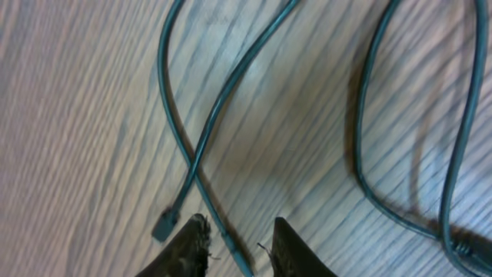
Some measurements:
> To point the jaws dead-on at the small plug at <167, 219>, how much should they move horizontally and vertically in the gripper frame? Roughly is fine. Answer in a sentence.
To center the small plug at <167, 219> on the tool axis, the gripper moves 5 cm left and 5 cm down.
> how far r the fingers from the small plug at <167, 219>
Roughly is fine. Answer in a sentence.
The small plug at <167, 219> sits 9 cm from the gripper's fingertips.
